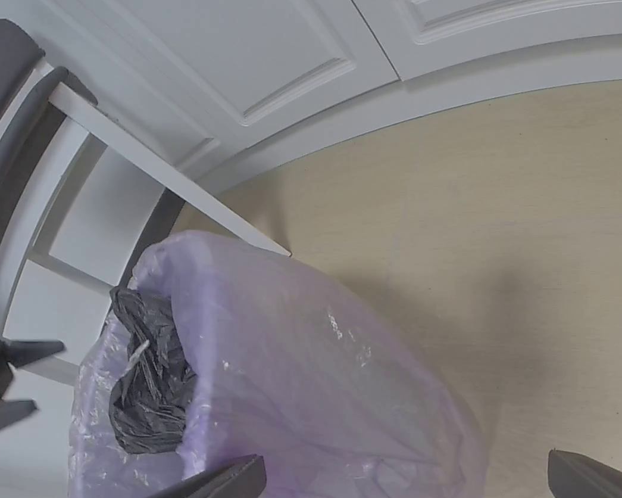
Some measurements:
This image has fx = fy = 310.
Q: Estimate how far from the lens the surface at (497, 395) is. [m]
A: 0.222m
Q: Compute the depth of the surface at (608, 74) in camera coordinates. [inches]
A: 11.3in
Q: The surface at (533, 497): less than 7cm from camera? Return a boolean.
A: False
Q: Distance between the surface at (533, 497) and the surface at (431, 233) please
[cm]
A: 31.1cm
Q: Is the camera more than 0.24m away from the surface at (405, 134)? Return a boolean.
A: True
